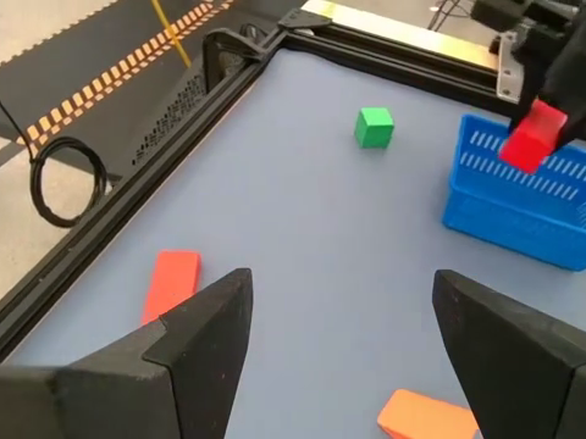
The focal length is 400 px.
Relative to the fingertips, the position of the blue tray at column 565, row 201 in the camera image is higher.
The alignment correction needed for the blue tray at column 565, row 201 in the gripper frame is 25.1 cm to the right and 6.0 cm down.
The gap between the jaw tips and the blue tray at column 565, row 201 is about 38.4 cm.
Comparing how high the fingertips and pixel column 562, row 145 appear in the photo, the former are lower.
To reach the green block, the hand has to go right.
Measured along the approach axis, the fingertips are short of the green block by 31.9 cm.
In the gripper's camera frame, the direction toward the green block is up.
